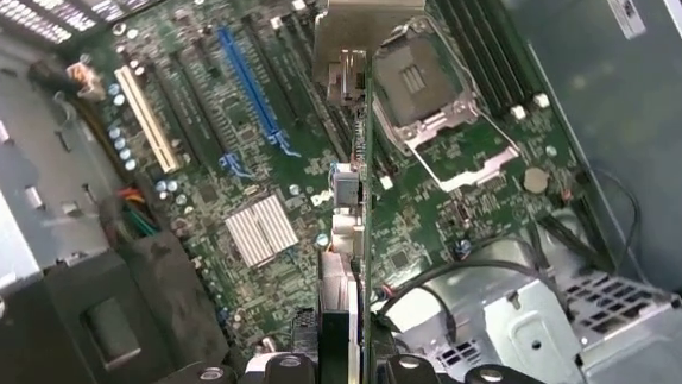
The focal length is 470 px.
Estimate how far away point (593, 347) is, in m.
0.293
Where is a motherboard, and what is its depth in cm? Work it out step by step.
Location: (215, 111)
Endpoints: (154, 193), (508, 20)
Size in pixels = sqrt((508 - 154)^2 + (193 - 20)^2) = 394 px
Actual size: about 30.7 cm
Distance from the camera = focal length * actual size / size in pixels = 470 * 30.7 / 394 = 36.6 cm
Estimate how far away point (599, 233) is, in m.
0.383
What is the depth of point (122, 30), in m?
0.362
